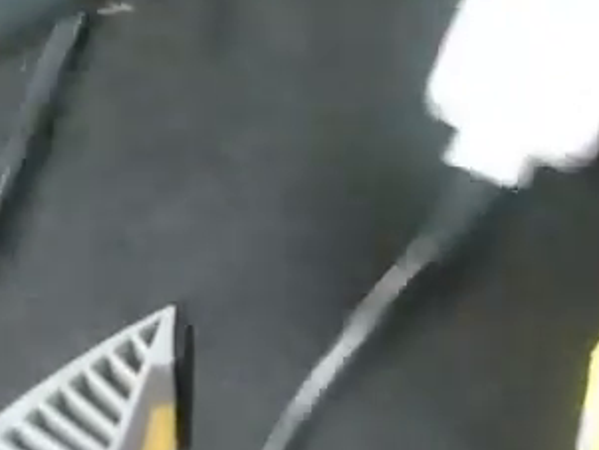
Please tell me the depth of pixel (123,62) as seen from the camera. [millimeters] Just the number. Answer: 207
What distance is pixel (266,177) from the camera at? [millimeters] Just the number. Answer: 196
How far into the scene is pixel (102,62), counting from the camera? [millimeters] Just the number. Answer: 209
